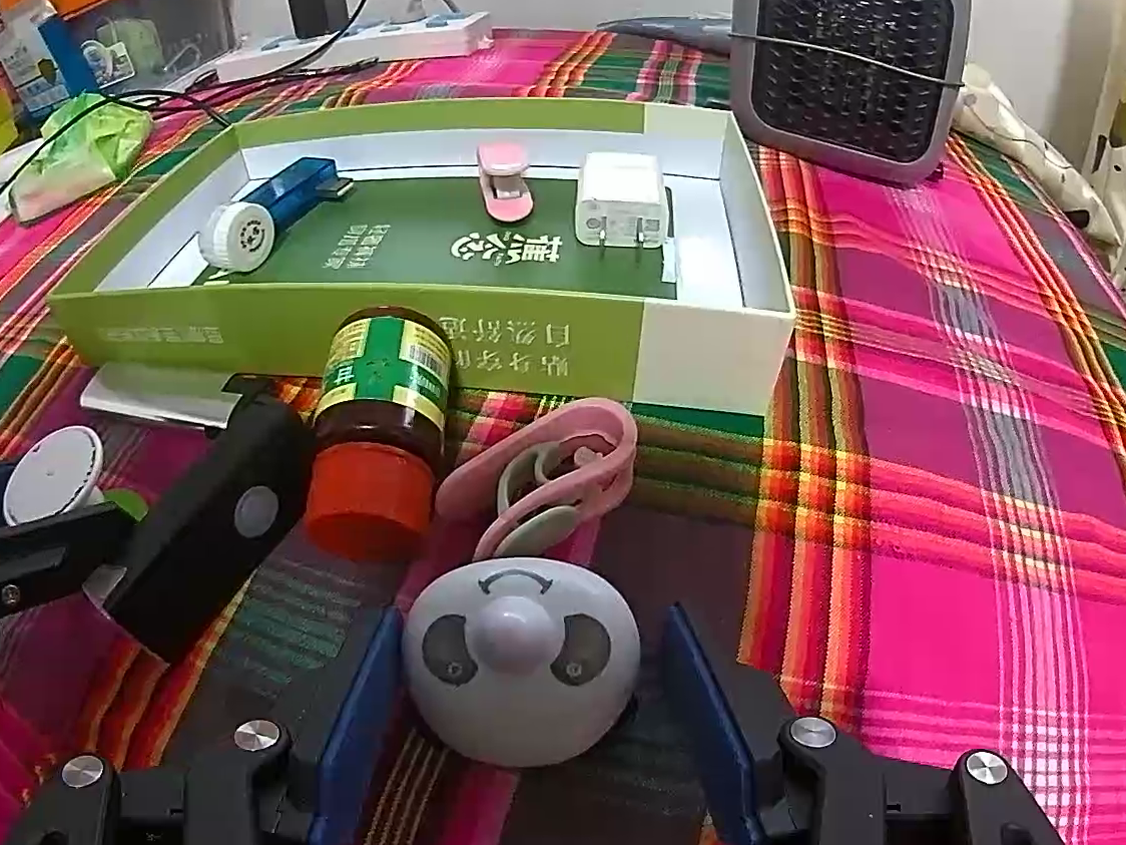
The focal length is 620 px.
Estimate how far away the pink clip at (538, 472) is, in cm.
13.8
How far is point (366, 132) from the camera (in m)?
0.251
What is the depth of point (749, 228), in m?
0.186
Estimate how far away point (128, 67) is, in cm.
48.5
